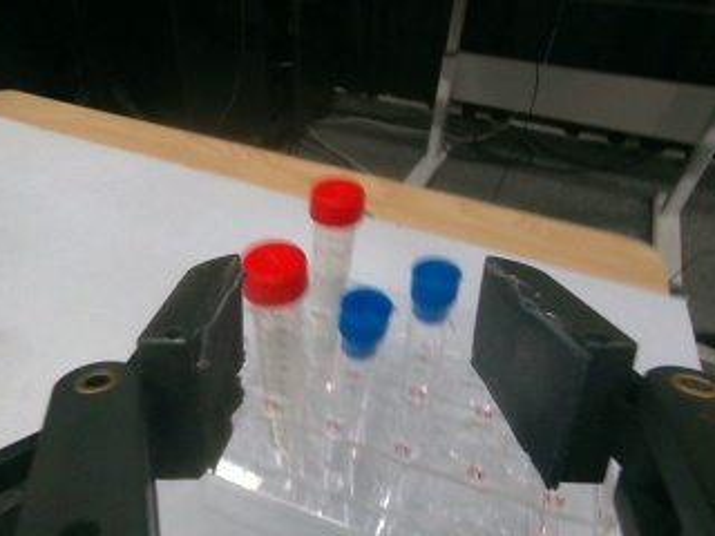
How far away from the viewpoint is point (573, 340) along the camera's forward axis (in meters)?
0.072

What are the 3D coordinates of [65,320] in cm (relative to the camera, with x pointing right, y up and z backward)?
(-18.2, -3.3, -28.7)

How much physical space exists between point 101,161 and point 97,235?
0.410 feet

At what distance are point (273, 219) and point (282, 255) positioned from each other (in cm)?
24.4

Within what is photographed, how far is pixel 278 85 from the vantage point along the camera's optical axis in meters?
1.685

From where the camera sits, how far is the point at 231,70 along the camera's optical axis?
58.03 inches

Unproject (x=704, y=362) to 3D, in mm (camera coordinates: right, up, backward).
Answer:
(769, -212, -1154)

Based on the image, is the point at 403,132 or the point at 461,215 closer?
the point at 461,215

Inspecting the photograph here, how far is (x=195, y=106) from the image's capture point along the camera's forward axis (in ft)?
5.046

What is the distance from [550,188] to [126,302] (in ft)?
5.434

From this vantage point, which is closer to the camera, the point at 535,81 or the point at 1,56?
the point at 1,56

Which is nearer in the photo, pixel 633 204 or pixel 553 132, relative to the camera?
pixel 633 204

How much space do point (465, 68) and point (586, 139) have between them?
27.59 inches

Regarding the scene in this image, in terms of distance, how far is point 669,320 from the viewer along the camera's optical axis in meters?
0.327

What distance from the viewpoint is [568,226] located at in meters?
0.440

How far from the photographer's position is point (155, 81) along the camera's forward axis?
148.4cm

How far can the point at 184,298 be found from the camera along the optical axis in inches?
3.11
